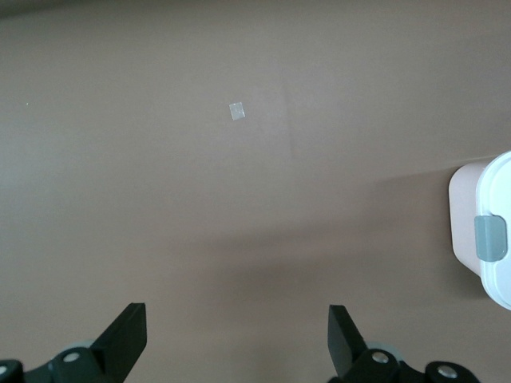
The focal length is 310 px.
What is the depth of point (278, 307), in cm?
58.9
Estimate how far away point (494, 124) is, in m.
0.51
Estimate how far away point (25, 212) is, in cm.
59.9
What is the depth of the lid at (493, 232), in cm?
43.7
